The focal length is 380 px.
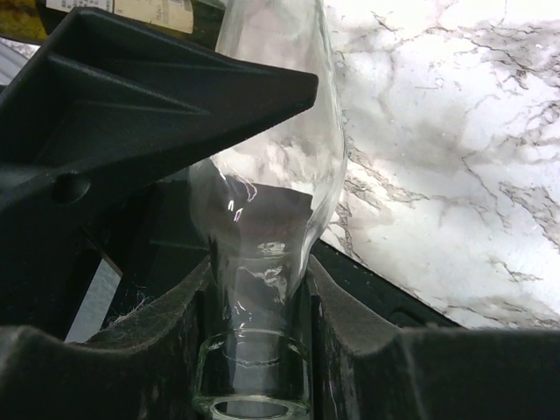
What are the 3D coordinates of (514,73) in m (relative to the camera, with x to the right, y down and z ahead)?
(0.160, -0.093, 0.258)

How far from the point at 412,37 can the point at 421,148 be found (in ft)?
0.28

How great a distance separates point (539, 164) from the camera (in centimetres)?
25.9

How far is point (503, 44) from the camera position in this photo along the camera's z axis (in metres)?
0.26

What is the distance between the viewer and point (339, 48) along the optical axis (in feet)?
1.05

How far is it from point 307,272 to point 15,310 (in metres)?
0.09

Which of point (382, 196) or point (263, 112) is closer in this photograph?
point (263, 112)

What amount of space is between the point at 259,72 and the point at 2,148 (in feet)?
0.25

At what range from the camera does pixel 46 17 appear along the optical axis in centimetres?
24.8

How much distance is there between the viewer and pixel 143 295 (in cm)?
16.2

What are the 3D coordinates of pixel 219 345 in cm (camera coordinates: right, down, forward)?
(-1.8, 3.9, 10.9)

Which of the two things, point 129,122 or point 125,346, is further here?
point 129,122

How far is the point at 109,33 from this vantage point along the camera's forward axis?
0.12m

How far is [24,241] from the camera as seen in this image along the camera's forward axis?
0.09m

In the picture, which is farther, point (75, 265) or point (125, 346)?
point (75, 265)

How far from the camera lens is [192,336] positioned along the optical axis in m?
0.09

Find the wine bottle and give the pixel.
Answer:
(281, 157)
